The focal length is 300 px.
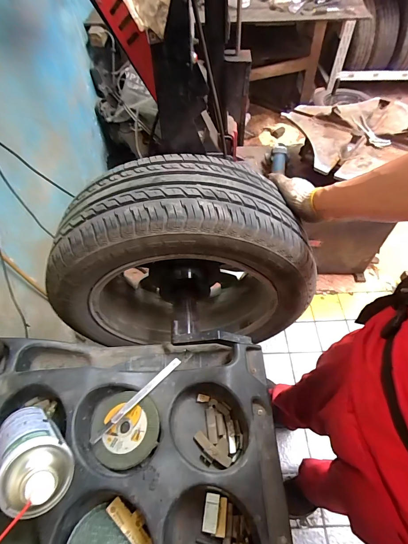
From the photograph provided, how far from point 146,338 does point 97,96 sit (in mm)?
1914

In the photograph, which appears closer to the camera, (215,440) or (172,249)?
(215,440)

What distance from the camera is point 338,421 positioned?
466 millimetres

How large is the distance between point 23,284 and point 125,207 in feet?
2.620

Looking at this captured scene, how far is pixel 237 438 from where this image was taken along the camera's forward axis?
43.9cm

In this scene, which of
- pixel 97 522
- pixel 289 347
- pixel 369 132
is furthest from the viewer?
pixel 289 347

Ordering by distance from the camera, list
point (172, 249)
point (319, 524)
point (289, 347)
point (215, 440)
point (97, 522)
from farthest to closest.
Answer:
point (289, 347) > point (319, 524) > point (172, 249) > point (215, 440) > point (97, 522)

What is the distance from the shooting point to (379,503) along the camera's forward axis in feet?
1.211

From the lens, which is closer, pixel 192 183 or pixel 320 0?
pixel 192 183

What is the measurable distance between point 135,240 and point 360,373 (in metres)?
0.382

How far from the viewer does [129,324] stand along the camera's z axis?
0.829 meters

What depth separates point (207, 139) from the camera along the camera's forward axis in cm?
115.6

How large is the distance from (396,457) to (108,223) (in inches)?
19.25

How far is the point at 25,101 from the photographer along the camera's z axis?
1305mm

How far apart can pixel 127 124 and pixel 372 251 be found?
1.645 metres

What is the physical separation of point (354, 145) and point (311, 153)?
0.207 m

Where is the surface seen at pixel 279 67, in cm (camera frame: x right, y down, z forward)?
(60.0, -164.1, 239.8)

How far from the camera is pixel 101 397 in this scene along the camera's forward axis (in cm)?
44.2

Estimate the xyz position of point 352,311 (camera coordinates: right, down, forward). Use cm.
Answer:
(74.1, 19.8, 149.5)

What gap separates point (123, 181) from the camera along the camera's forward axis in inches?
21.16

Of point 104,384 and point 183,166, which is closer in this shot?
point 104,384

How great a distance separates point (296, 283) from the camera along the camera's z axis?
0.620m

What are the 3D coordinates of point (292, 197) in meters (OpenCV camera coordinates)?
(0.176, -0.150, 0.598)
